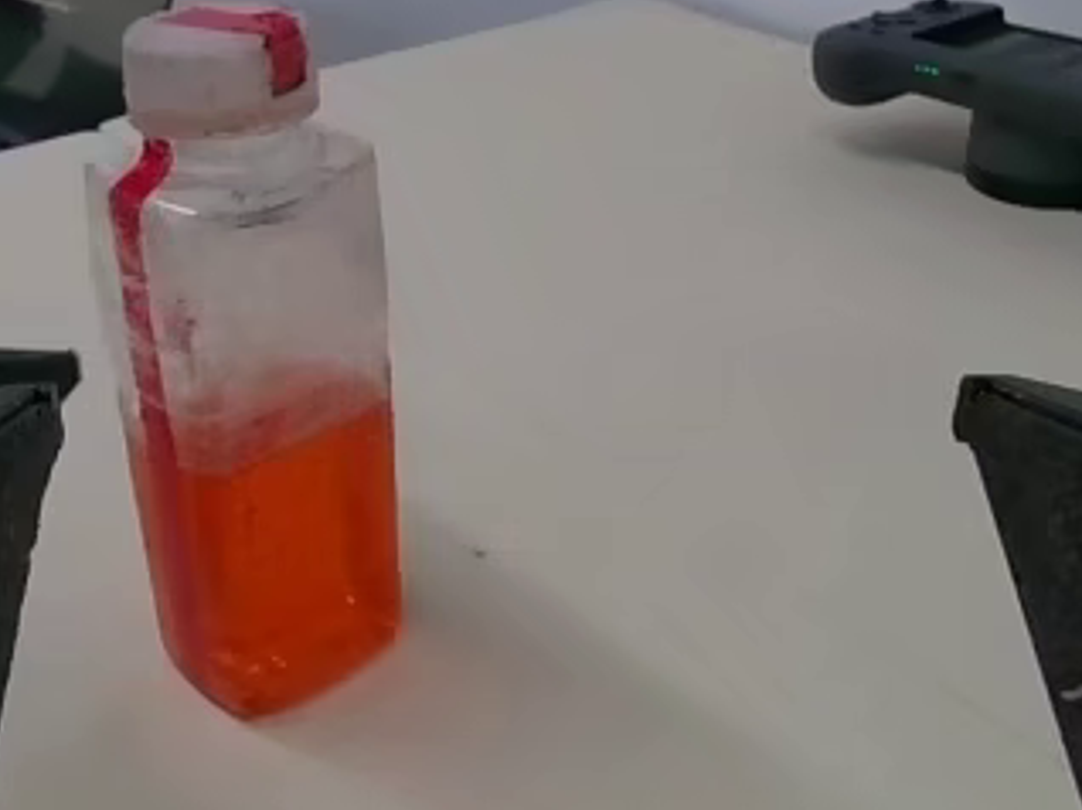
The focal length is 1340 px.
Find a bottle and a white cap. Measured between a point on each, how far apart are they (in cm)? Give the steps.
Bottle: at (239, 263), depth ≈ 27.7 cm
White cap: at (209, 69), depth ≈ 27.8 cm
Offset in the image plane ≈ 4.1 cm
Depth offset = 27.8 - 27.7 = 0.1 cm
Distance = √(offset in the image plane² + depth offset²) = √(4.1² + 0.1²) = 4.1 cm
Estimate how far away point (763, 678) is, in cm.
31.9
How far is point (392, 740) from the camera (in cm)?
30.8
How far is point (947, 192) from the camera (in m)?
0.581
